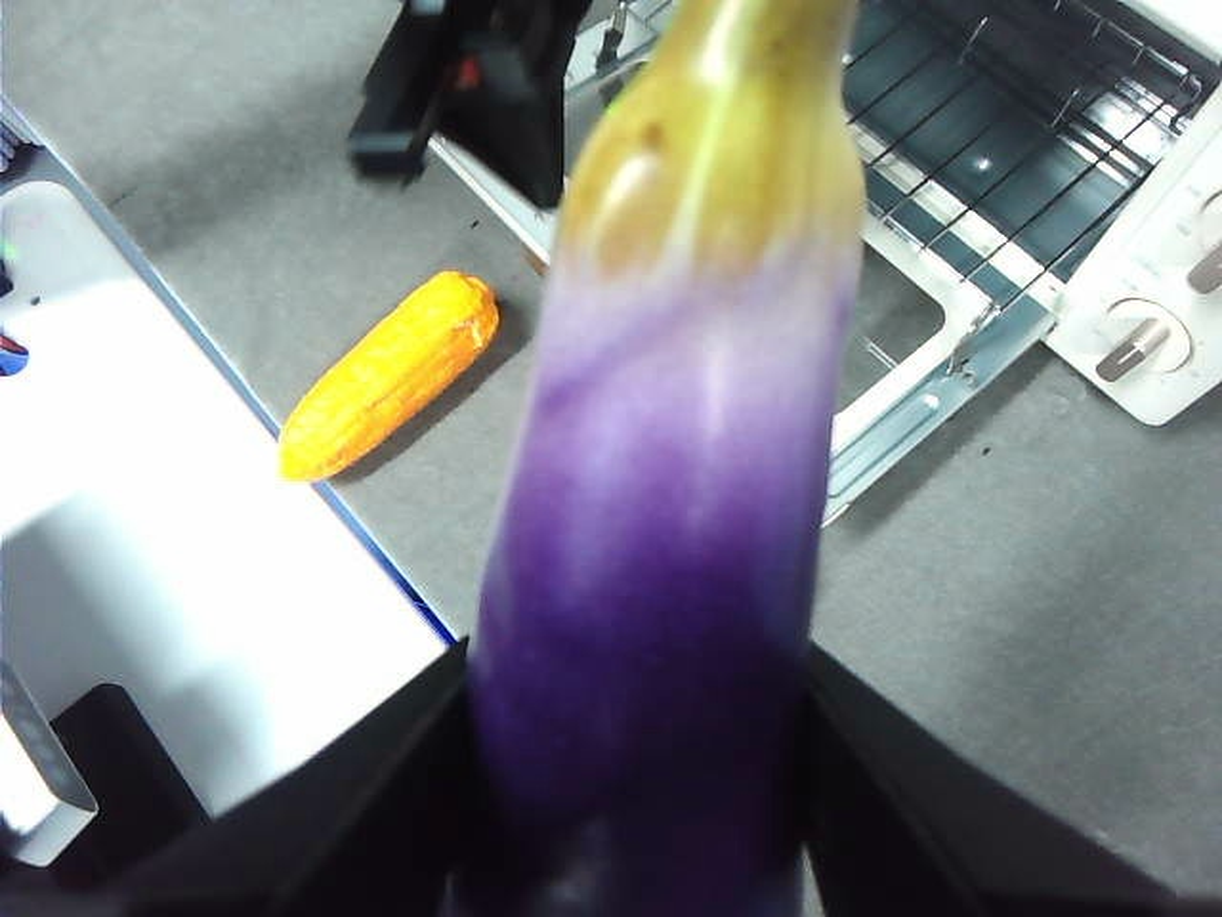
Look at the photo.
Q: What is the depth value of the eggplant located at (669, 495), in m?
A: ~0.084 m
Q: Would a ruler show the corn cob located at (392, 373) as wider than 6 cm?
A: nope
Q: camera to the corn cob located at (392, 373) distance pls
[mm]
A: ~424 mm
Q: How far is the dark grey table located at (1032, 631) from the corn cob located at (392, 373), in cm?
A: ~32.8 cm
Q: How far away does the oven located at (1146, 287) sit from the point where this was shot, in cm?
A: ~34.6 cm
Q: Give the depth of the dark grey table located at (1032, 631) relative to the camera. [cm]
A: ~40.3 cm
